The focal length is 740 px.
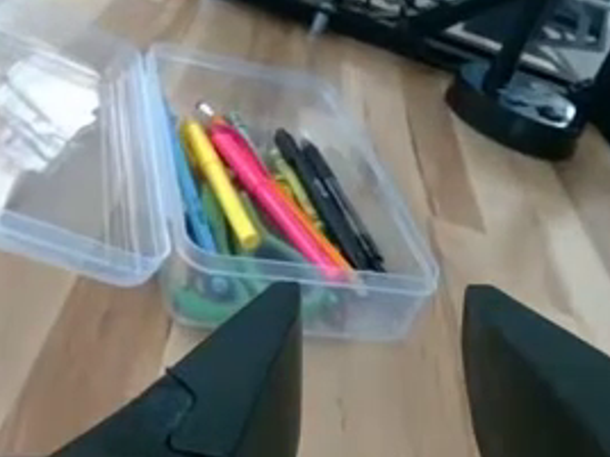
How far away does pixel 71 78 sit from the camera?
454 millimetres

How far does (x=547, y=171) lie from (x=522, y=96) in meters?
0.09

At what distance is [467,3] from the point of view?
71.7cm

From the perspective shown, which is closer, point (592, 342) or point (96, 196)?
point (96, 196)

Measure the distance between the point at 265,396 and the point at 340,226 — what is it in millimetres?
328

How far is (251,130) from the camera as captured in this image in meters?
0.48

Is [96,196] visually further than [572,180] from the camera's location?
No

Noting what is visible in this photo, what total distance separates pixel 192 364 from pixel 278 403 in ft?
0.04

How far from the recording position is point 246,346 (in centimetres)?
8.3

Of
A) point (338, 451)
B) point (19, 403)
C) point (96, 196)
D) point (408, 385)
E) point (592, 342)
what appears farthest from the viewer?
point (592, 342)

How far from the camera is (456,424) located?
32.2 centimetres

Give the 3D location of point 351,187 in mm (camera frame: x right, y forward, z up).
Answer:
(29, 450, 25)

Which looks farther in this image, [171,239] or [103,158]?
[103,158]

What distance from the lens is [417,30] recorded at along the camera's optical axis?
29.13 inches

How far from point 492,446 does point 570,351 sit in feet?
0.06

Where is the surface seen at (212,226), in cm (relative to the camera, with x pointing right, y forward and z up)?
(-4.5, 36.4, 0.1)

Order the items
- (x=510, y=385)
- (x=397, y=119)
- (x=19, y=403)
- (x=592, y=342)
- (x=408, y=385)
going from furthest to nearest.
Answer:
(x=397, y=119)
(x=592, y=342)
(x=408, y=385)
(x=19, y=403)
(x=510, y=385)

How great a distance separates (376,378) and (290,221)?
0.10m

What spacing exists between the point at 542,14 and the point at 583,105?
13.8 cm

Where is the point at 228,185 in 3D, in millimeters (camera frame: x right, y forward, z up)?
(-40, 387, 23)

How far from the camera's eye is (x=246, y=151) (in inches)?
17.07

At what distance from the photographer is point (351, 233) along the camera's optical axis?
0.40 m

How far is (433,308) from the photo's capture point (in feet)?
1.26
